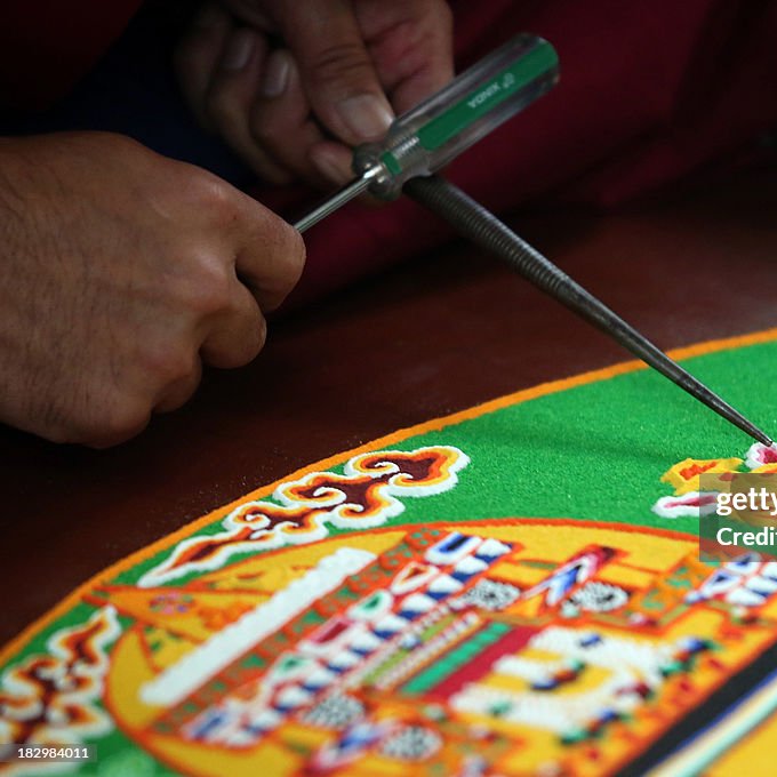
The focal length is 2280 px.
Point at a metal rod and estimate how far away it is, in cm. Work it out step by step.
Location: (561, 285)
Edge pixels: (413, 179), (771, 442)
Size in pixels = sqrt((771 - 413)**2 + (442 - 179)**2) = 444 px
Real size ~ 19.4 cm
Distance from the camera = focal length * real size / size in pixels = 2280 * 19.4 / 444 = 99.6 cm
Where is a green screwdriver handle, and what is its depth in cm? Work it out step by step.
Location: (458, 114)
Edge pixels: (368, 178), (554, 49)
Size in pixels = sqrt((554 - 368)**2 + (178 - 49)**2) = 226 px
Real size ~ 10.4 cm
Distance from the camera = focal length * real size / size in pixels = 2280 * 10.4 / 226 = 104.9 cm
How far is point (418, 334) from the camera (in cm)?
111.3
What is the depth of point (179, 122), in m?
1.142
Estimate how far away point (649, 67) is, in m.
1.235
